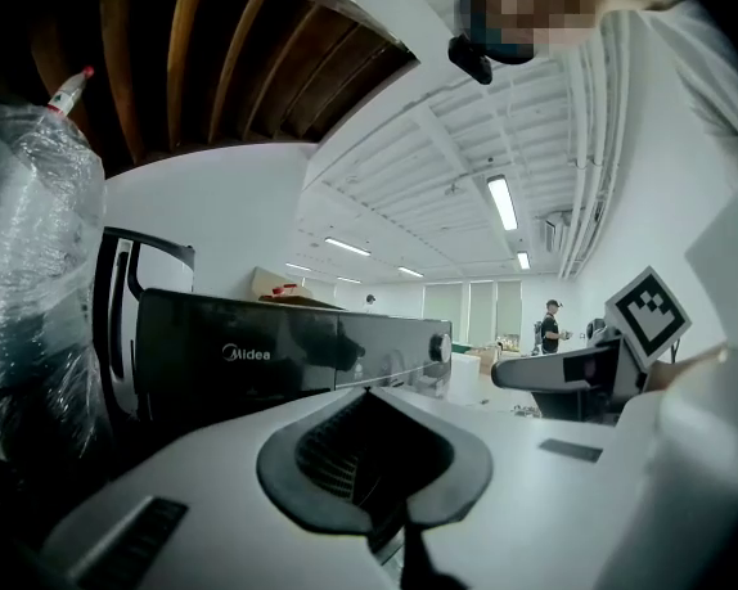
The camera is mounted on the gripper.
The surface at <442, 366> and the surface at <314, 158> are 2.12 m apart.
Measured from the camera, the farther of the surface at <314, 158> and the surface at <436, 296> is the surface at <436, 296>.
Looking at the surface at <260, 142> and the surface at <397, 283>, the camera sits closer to the surface at <260, 142>.
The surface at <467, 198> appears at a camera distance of 2.39 m.
